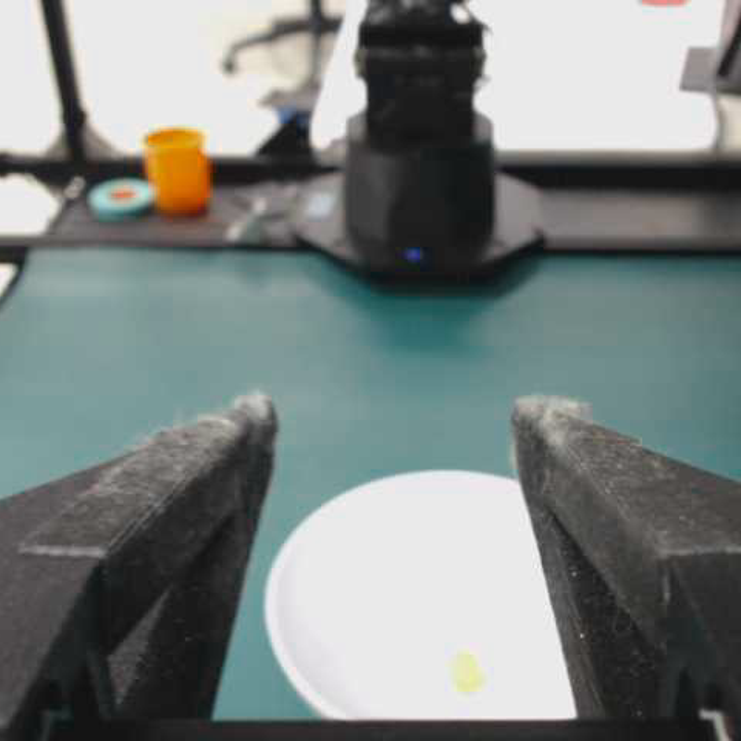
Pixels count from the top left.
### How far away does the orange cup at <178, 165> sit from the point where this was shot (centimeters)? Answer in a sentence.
The estimated depth of the orange cup at <178, 165> from the camera is 88.7 cm.

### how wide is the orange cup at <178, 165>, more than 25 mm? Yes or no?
Yes.

